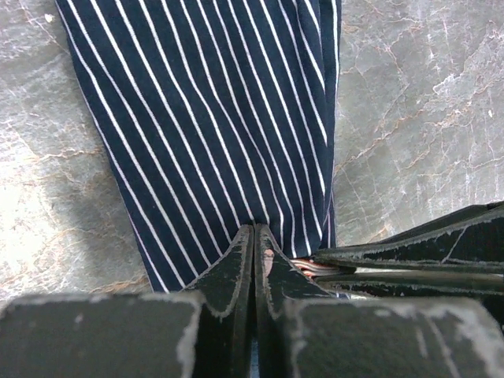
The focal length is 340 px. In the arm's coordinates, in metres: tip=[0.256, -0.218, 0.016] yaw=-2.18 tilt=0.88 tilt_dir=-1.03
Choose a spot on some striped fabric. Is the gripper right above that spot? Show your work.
Striped fabric: at (208, 74)
Going straight down, the gripper lands at: (250, 230)
Gap right in the image ~ -0.019 m
Gap up in the image ~ 0.066 m
Image right, in the arm's axes = (cos(yaw), sin(yaw)) = (cos(-2.18), sin(-2.18)) = (-0.572, -0.820)
Image up, in the arm's axes = (-sin(yaw), cos(yaw)) = (0.820, -0.572)
Move = gap right * image right + gap up * image up = -0.019 * (-0.572, -0.820) + 0.066 * (0.820, -0.572) = (0.065, -0.022) m
Goal = tip + move = (0.256, -0.218) + (0.065, -0.022) = (0.321, -0.240) m
Distance to move = sqrt(0.065**2 + (-0.022)**2) = 0.069 m
Lined up (within 0.02 m)? 0.069 >= 0.02, so no
